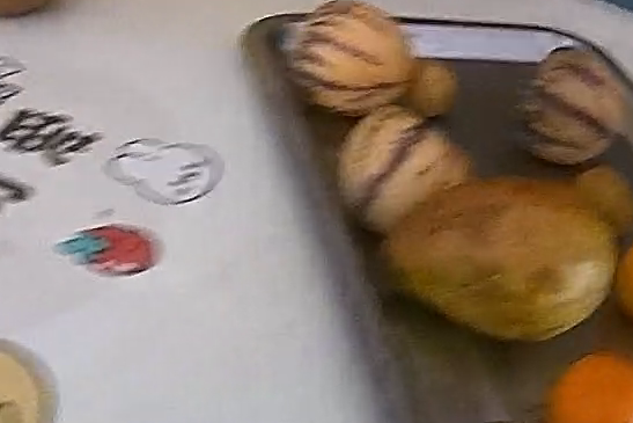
If the wrist turned the camera away from the small orange at column 605, row 405, would it be turning left or right?
left
Scrolling through this picture from its lower end, which of the small orange at column 605, row 405 or the large yellow-brown fruit at column 515, row 259 do you come across first?
the small orange
